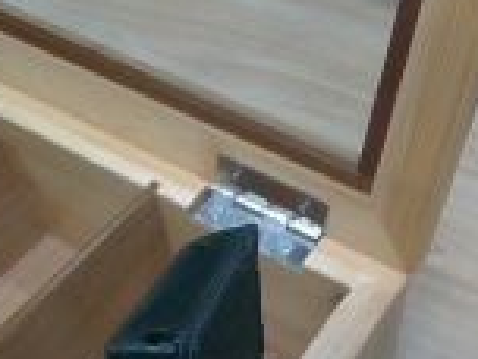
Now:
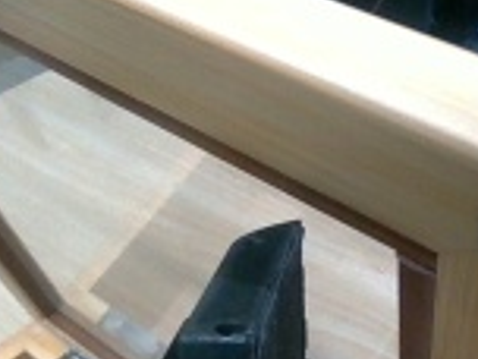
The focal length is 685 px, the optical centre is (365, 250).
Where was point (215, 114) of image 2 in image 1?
out of view
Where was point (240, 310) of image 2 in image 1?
on the gripper
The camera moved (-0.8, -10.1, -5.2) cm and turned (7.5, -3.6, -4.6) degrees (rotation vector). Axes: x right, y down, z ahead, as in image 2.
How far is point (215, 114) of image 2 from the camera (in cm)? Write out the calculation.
Match in image 1: out of view, so can't triangulate
Depth ≈ 8.1 cm
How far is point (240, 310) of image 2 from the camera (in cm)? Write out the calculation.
Match in image 1: it moves with the camera, so can't triangulate
Depth ≈ 7.8 cm
